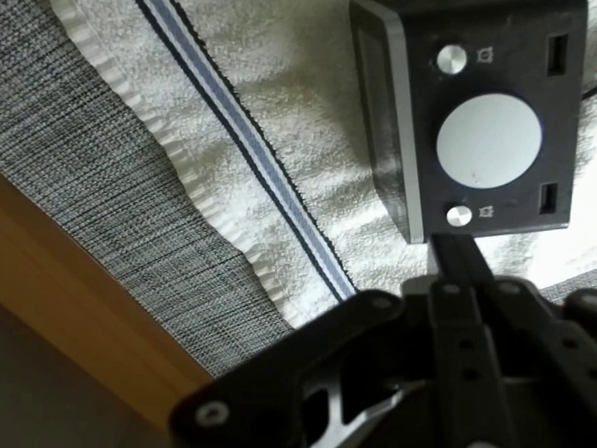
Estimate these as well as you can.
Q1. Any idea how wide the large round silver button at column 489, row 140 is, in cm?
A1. About 3.9 cm.

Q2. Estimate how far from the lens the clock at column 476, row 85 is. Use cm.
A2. About 17.8 cm.

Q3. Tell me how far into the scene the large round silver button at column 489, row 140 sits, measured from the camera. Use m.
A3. About 0.186 m.

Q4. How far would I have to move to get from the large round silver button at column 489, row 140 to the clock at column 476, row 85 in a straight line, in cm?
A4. About 2.1 cm.

